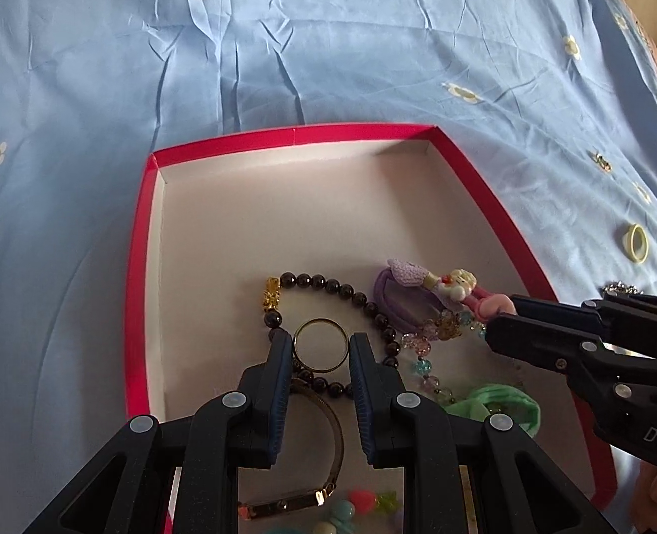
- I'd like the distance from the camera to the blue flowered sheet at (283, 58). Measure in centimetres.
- 27.9 cm
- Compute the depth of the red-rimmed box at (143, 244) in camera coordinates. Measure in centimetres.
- 14.1 cm
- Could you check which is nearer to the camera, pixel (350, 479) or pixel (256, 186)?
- pixel (350, 479)
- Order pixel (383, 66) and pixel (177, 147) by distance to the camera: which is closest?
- pixel (177, 147)
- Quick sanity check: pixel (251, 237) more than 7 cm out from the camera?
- yes
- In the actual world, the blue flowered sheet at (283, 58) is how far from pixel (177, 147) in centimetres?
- 18.9 cm
